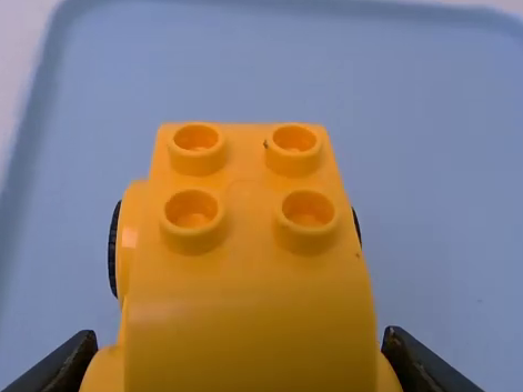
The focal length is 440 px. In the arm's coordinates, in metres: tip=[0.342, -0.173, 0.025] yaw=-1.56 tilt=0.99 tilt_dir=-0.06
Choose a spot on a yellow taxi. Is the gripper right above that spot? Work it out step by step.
Yellow taxi: at (249, 311)
Going straight down, the gripper lands at: (242, 353)
Error right in the image: about -0.003 m
Error up in the image: about -0.003 m
Image right, in the arm's axes = (cos(yaw), sin(yaw)) = (cos(-1.56), sin(-1.56)) = (0.011, -1.000)
Image up, in the arm's axes = (-sin(yaw), cos(yaw)) = (1.000, 0.011)
Move = error right * image right + error up * image up = -0.003 * (0.011, -1.000) + (-0.003) * (1.000, 0.011) = (-0.003, 0.003) m
New position = tip + move = (0.342, -0.173) + (-0.003, 0.003) = (0.339, -0.170) m
Distance to move = sqrt((-0.003)^2 + 0.003^2) = 0.004 m
Lined up (within 0.02 m)? 0.004 < 0.02, so yes
